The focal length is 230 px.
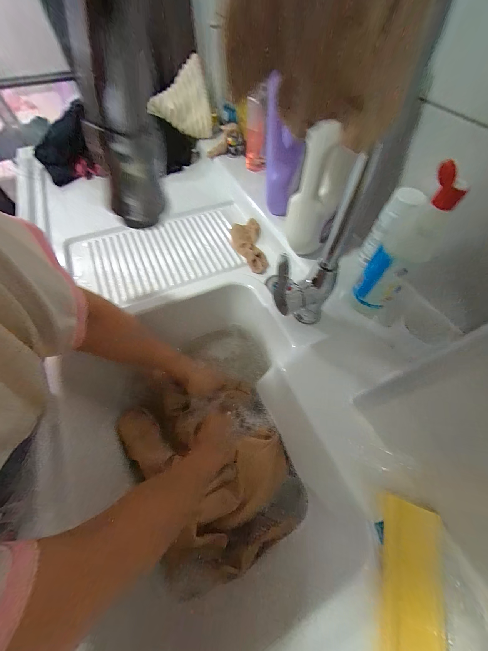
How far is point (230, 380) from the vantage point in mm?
497

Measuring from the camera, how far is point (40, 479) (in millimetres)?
273

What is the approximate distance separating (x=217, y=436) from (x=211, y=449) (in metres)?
0.024

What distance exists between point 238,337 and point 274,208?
0.302m

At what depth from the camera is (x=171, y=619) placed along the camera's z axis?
0.287 metres

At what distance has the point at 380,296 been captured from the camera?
349 millimetres

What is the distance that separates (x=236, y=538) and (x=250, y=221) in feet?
2.041

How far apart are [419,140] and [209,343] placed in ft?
1.609

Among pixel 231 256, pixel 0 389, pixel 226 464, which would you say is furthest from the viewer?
pixel 231 256

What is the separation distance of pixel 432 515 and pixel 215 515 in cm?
30.2

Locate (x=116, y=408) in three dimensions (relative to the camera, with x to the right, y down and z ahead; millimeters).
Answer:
(-238, 155, 428)

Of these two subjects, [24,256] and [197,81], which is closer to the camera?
[24,256]

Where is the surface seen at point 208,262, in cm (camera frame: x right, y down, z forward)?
(-7.8, -13.6, 49.6)

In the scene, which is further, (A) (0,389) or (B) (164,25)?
(B) (164,25)

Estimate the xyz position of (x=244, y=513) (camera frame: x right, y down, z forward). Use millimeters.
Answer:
(1, 315, 386)

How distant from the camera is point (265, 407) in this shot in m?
0.459

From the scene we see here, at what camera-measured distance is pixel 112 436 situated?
1.316 ft

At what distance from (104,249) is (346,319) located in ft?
1.700

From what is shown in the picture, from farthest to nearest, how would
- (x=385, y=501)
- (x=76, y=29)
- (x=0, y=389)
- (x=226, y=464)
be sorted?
(x=76, y=29), (x=226, y=464), (x=385, y=501), (x=0, y=389)

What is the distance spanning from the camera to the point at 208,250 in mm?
513

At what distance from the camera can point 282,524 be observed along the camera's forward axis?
383 mm

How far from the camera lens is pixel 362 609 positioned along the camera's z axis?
22.4cm

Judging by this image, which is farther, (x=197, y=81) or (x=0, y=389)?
(x=197, y=81)
